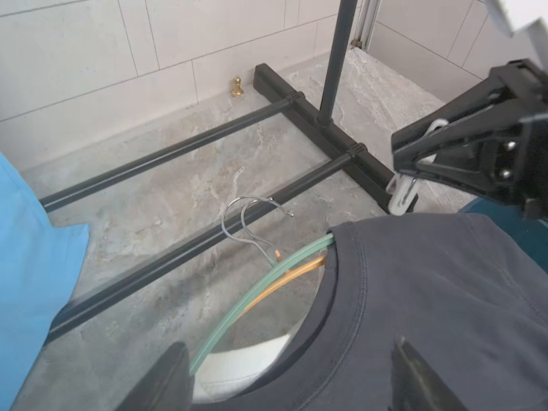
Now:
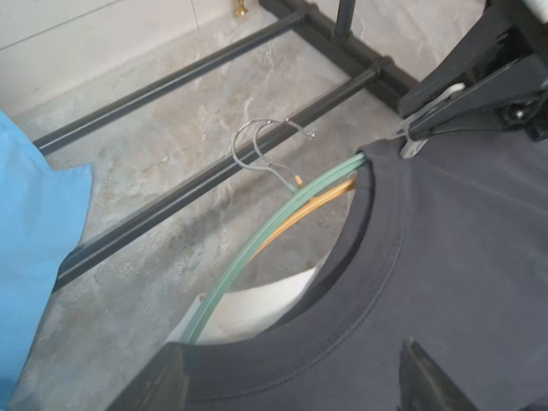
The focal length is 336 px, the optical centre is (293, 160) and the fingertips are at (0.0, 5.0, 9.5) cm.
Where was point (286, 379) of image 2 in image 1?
out of view
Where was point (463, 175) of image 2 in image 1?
[414, 260]
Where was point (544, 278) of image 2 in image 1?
[475, 355]
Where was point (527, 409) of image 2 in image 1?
out of view
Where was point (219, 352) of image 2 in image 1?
[203, 409]
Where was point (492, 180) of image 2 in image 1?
[438, 265]
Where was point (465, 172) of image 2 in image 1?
[416, 257]
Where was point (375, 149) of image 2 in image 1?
[342, 232]
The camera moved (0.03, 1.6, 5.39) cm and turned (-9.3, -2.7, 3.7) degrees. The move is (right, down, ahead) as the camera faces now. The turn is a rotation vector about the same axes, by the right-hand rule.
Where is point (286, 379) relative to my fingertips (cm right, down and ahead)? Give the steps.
In image 1: out of view, so can't triangulate
Estimated depth ≈ 17.2 cm
Right of the camera ≈ -0.3 cm
Down from the camera ≈ 10.5 cm
From the fingertips = (right, down, depth) - fingertips = (-0.3, 10.5, 17.2) - (0.0, 5.0, 9.5) = (-0.3, 5.5, 7.7) cm
Between the fingers? no
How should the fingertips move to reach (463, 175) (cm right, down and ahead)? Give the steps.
In image 1: (414, 260)
Lens distortion: small
Corrected for the turn = (414, 260) rotated by (9.3, 2.7, -3.7) degrees = (432, 196)
Shift in x = 432 - 463 = -31 px
Pixels from centre = 432 - 293 = 139 px
Depth = (focal length * move right - pixels from centre * move ahead) / shift = (336 * 0.03 - 139 * 5.39) / (-31) = (10.08 - 749.21) / (-31) = -739.13 / (-31) = 23.8 cm
Right of the camera = (x - centre x) * depth / focal length = (463 - 293) * 23.8 / 336 = 12.0 cm
Down from the camera = (y - centre y) * depth / focal length = (175 - 160) * 23.8 / 336 = 1.1 cm
From the fingertips = (right, down, depth) - fingertips = (12.0, 1.1, 23.8) - (0.0, 5.0, 9.5) = (12.0, -3.9, 14.3) cm
Between the fingers? no
